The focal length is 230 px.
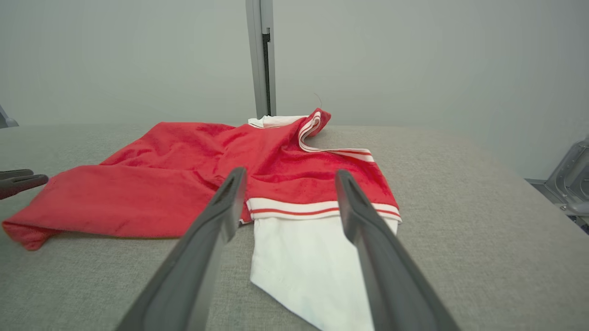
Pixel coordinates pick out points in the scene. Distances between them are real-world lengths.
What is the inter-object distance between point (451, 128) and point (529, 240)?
1.855ft

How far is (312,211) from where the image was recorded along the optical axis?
0.743 ft

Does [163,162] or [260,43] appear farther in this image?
[260,43]

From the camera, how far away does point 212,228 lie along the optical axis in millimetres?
74

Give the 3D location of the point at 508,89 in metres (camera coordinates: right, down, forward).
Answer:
(0.594, -0.204, 0.600)

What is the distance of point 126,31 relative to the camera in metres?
0.606

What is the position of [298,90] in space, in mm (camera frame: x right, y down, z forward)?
(15, -215, 668)

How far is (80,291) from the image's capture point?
0.169 meters

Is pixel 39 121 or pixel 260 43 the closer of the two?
pixel 260 43

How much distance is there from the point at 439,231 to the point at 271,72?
577 mm

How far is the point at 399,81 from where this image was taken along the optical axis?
2.045 ft

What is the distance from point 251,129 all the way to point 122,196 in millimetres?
211

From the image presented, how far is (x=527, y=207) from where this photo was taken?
0.825 ft

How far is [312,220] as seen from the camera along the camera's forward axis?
0.221 meters

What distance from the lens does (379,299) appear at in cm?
6.2

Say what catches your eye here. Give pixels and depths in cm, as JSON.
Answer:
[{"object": "panel", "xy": [304, 248], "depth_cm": 19.7}]

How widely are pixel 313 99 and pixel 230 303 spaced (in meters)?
0.603

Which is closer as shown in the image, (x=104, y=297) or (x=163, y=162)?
(x=104, y=297)
